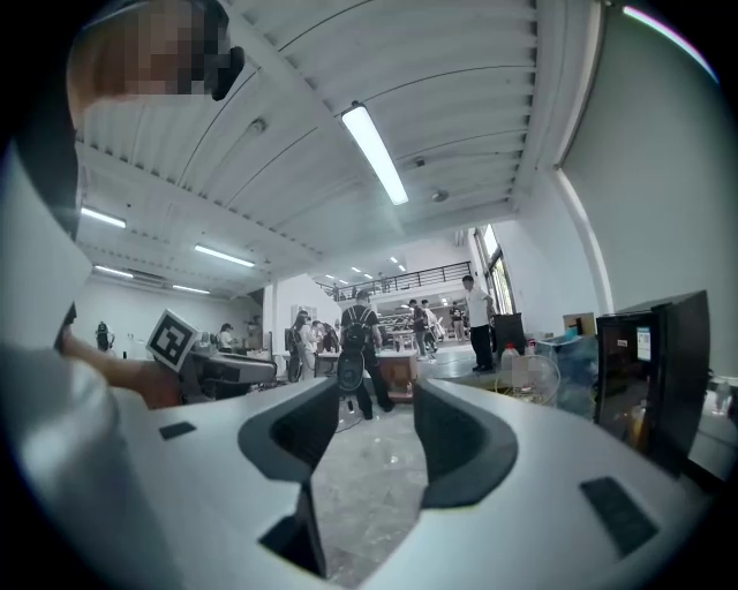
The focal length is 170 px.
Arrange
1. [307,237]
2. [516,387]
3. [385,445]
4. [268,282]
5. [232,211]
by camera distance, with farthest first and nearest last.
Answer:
[268,282] > [307,237] > [232,211] > [516,387] > [385,445]

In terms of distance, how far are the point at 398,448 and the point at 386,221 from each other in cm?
314.1

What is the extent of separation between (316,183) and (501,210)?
2.89 m

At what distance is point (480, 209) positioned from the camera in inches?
98.49

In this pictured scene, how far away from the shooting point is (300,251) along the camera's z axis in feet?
11.06

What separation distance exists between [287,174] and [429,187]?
1832 mm

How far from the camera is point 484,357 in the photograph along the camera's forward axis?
244.7 centimetres

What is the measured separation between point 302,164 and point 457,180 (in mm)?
1954

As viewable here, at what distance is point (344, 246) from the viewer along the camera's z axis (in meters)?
3.58

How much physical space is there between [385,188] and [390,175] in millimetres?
170

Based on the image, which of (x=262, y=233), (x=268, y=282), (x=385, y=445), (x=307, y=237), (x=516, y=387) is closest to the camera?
(x=385, y=445)

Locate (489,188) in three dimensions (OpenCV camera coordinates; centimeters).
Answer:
(172.5, -155.9, 207.5)

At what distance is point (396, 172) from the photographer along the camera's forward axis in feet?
4.80

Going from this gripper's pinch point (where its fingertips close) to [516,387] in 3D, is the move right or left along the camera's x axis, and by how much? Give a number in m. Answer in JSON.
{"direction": "right", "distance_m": 1.760}

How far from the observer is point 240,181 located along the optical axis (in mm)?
1603

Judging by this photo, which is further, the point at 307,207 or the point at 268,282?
the point at 268,282

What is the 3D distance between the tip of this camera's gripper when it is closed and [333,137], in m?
2.05

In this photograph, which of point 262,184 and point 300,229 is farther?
point 300,229

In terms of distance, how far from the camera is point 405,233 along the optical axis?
9.859ft

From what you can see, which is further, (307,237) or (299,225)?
(307,237)

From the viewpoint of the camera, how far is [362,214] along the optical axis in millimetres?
2638

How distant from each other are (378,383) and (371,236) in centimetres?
258.9

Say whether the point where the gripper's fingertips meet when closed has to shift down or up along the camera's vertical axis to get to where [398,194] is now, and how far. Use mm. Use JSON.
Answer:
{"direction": "up", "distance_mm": 1148}

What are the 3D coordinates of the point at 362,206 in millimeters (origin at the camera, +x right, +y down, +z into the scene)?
(-169, -1292, 2446)

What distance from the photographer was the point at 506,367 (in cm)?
195.2

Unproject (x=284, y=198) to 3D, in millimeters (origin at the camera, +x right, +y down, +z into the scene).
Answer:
(-1234, -1295, 2062)

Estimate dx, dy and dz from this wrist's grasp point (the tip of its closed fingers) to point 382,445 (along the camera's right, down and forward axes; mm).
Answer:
(90, 1473, 1290)
